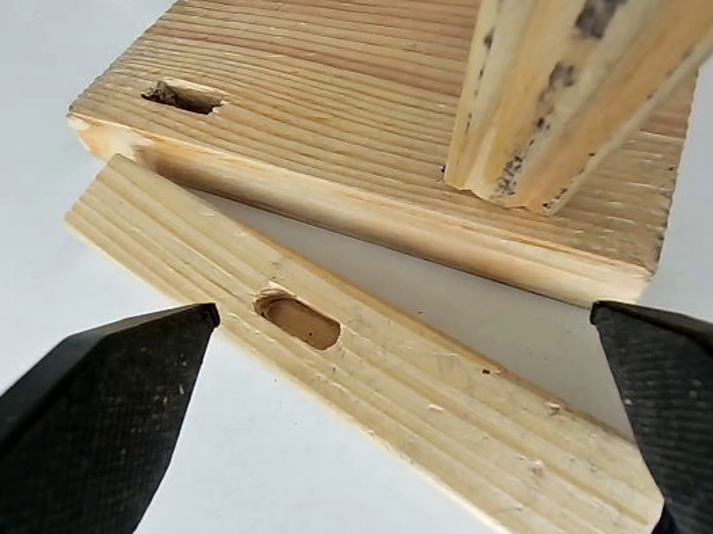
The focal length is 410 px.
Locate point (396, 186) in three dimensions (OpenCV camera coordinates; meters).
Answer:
(0.014, -0.027, 0.139)

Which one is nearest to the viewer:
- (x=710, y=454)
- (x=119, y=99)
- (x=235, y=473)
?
(x=710, y=454)

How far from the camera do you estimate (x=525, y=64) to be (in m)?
0.085

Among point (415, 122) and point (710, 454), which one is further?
point (415, 122)

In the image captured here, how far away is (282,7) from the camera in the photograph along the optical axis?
0.667ft

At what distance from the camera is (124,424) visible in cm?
6.8

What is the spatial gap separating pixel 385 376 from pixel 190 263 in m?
0.080

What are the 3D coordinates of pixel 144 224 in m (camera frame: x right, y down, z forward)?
(-0.078, -0.016, 0.161)

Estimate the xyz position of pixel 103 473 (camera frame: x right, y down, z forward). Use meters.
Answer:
(-0.037, 0.031, 0.063)

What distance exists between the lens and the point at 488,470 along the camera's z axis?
98mm

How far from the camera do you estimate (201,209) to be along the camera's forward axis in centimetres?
15.6

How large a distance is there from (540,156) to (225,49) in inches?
6.09

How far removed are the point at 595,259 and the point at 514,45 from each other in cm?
6.3

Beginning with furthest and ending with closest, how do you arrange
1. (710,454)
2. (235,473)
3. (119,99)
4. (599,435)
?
1. (119,99)
2. (235,473)
3. (599,435)
4. (710,454)

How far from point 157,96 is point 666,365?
0.675ft

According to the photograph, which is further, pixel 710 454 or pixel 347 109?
pixel 347 109

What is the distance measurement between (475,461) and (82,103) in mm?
211

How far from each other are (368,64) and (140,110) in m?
0.096

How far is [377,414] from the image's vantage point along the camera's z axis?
11.0 cm

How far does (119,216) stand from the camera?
16.6 cm

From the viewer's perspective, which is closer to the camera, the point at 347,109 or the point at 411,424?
the point at 411,424

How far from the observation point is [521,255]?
12.5 cm

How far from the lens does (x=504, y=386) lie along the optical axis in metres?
0.106
